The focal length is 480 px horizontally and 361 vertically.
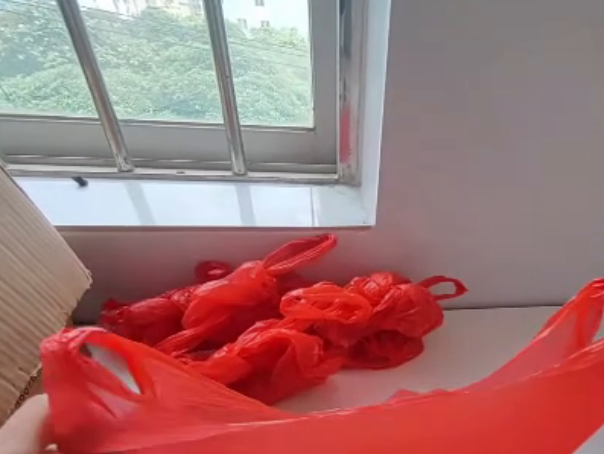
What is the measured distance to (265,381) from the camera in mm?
439

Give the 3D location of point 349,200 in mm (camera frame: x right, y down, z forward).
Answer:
(61, -43, 632)

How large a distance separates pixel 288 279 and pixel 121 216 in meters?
0.299

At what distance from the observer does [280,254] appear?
1.763 feet

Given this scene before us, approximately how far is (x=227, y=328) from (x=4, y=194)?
0.728 ft

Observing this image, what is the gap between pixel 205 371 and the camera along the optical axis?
42.5 cm

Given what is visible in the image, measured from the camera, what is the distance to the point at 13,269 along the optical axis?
380mm

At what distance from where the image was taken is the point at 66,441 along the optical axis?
21.0 cm

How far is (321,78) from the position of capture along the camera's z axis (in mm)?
648

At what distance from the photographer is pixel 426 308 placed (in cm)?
47.4

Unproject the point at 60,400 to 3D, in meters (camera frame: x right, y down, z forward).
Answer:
(-0.094, 0.092, 0.206)

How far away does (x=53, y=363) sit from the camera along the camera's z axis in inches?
8.23

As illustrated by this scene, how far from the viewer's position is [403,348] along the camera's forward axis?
0.496 meters

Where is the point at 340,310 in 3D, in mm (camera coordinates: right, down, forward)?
(35, 106, 463)
